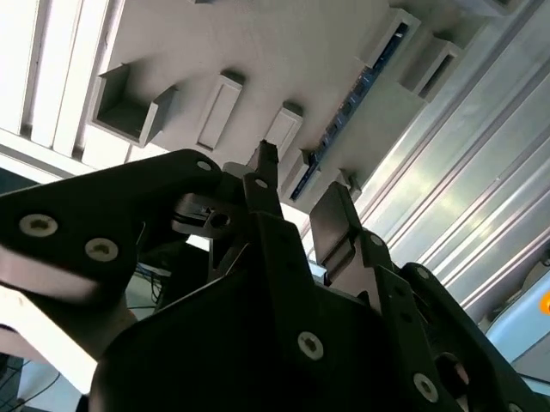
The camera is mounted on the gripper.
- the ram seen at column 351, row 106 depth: 22.5 cm
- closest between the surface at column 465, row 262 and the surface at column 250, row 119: The surface at column 250, row 119
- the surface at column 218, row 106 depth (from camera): 23.6 cm
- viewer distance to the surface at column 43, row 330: 6.4 cm
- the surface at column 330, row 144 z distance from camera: 23.9 cm
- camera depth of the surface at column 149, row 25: 21.8 cm
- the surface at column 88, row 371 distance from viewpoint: 6.1 cm
